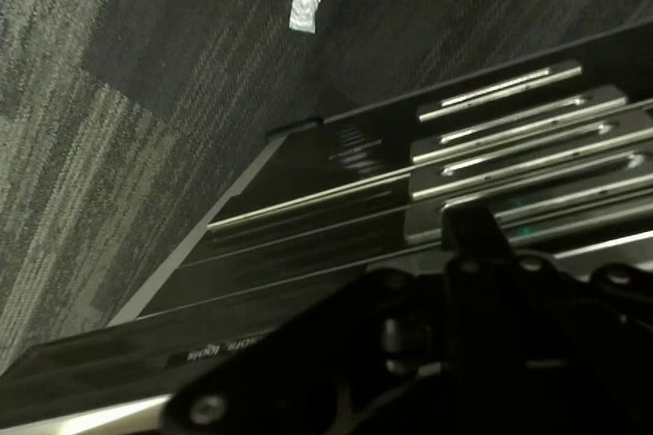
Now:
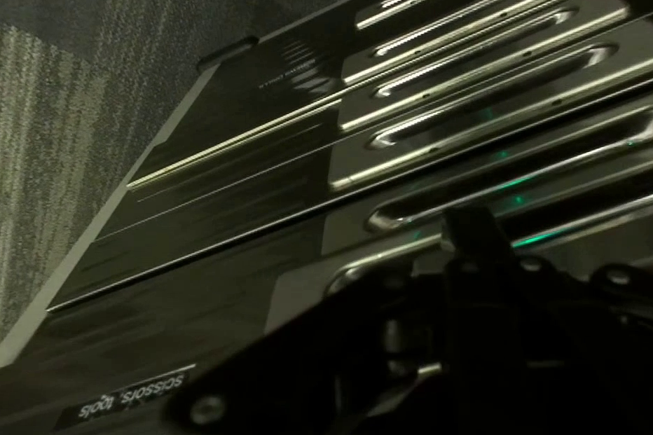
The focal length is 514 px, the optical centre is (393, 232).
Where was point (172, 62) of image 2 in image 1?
[237, 131]
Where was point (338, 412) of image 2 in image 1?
on the gripper
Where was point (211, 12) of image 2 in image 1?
[281, 93]
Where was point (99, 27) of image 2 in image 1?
[181, 94]
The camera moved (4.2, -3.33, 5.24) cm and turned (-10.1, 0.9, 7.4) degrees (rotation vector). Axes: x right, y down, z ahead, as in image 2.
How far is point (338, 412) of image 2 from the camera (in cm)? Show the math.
Match in image 1: it moves with the camera, so can't triangulate
Depth ≈ 10.6 cm
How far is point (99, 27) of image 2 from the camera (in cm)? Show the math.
Match in image 1: (181, 94)
Lens distortion: small
With the camera's turn undone = (181, 94) rotated by (10.1, -0.9, -7.4) degrees = (135, 22)
Parallax in x = 135 − 99 = 36 px
Pixels from centre = 135 − 393 = -258 px
Depth = (focal length × move right − pixels from centre × move ahead) ÷ parallax = (514 × 4.2 − (-258) × 5.24) ÷ 36 = (2158.8 − (-1351.92)) ÷ 36 = 3510.72 ÷ 36 = 97.5 cm
